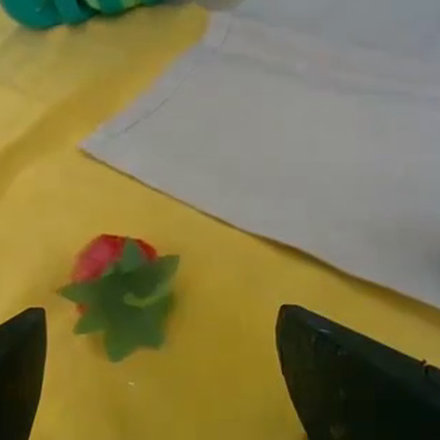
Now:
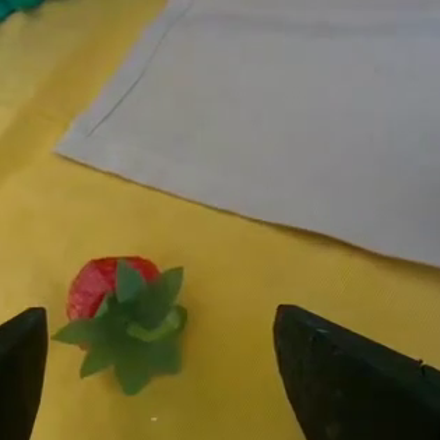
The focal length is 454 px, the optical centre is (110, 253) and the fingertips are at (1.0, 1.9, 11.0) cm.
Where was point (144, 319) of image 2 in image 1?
[140, 290]
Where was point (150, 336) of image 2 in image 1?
[143, 302]
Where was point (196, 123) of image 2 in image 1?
[209, 144]
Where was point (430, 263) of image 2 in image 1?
[388, 286]
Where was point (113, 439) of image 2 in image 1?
[97, 402]
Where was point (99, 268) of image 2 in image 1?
[108, 241]
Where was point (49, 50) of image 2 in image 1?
[88, 61]
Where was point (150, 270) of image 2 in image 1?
[151, 252]
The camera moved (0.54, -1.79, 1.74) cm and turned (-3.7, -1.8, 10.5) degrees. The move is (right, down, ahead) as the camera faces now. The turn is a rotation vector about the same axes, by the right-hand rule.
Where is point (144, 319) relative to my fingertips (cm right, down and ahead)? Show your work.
Match in image 1: (140, 290)
Lens distortion: small
With the camera's turn undone = (140, 290) rotated by (3.7, 1.8, -10.5) degrees = (158, 253)
Parallax in y = 253 - 319 = -66 px
Pixels from centre = 253 - 253 = 0 px
Depth = (focal length * move down - pixels from centre * move ahead) / parallax = (454 * (-1.79) - 0 * 1.74) / (-66) = (-812.66 - 0) / (-66) = -812.66 / (-66) = 12.3 cm
Right of the camera = (x - centre x) * depth / focal length = (144 - 110) * 12.3 / 454 = 0.9 cm
Down from the camera = (y - centre y) * depth / focal length = (319 - 253) * 12.3 / 454 = 1.8 cm
From the fingertips = (right, down, depth) - fingertips = (0.9, 1.8, 12.3) - (1.0, 1.9, 11.0) = (-0.1, -0.1, 1.3) cm
Between the fingers? maybe
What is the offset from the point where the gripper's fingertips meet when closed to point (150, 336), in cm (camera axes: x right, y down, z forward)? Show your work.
Match in image 1: (143, 302)
Lens distortion: small
With the camera's turn undone = (143, 302) rotated by (3.7, 1.8, -10.5) degrees = (163, 265)
Parallax in y = 265 - 336 = -71 px
Pixels from centre = 265 - 253 = 12 px
Depth = (focal length * move down - pixels from centre * move ahead) / parallax = (454 * (-1.79) - 12 * 1.74) / (-71) = (-812.66 - 20.88) / (-71) = -833.54 / (-71) = 11.7 cm
Right of the camera = (x - centre x) * depth / focal length = (150 - 110) * 11.7 / 454 = 1.0 cm
Down from the camera = (y - centre y) * depth / focal length = (336 - 253) * 11.7 / 454 = 2.1 cm
From the fingertips = (right, down, depth) - fingertips = (1.0, 2.1, 11.7) - (1.0, 1.9, 11.0) = (0.0, 0.2, 0.7) cm
Between the fingers? maybe
